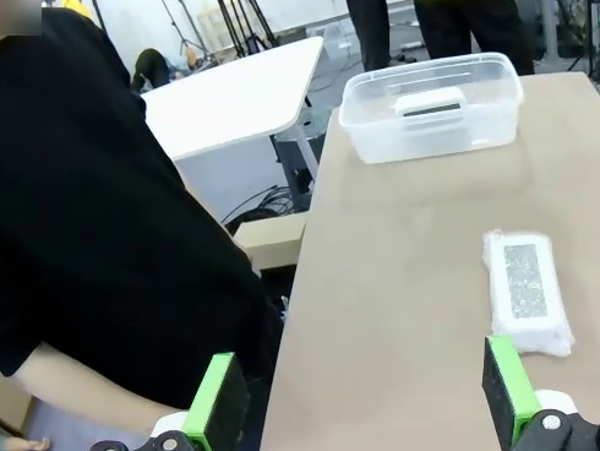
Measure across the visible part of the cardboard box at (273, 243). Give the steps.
Physical span ≈ 21.2 cm
Opposite edges: (269, 218), (277, 266)
Apparent span = sqrt((277 - 269)^2 + (266 - 218)^2) = 49 px
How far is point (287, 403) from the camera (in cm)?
53.2
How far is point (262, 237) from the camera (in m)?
1.805
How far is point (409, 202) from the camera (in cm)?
73.2
